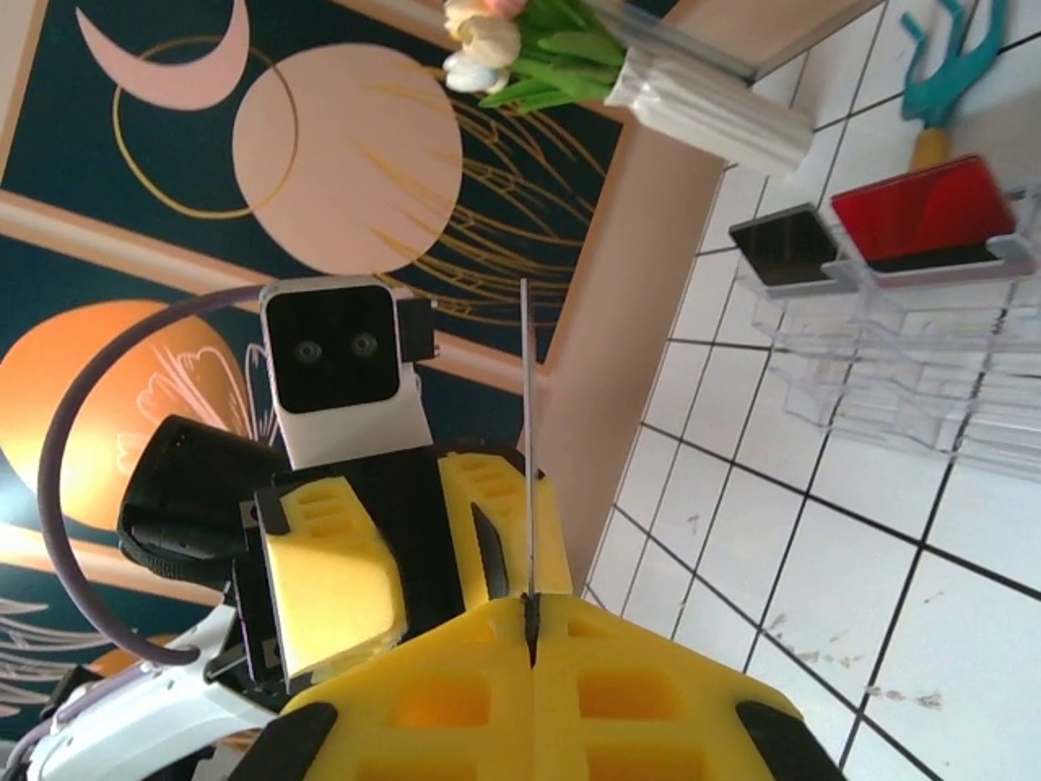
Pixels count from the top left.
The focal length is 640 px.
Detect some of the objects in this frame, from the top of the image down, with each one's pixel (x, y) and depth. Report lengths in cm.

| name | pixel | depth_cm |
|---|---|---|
| tulip bouquet | [521, 56] | 49.5 |
| teal garden hand rake | [934, 100] | 42.3 |
| white ribbed vase | [690, 101] | 53.6 |

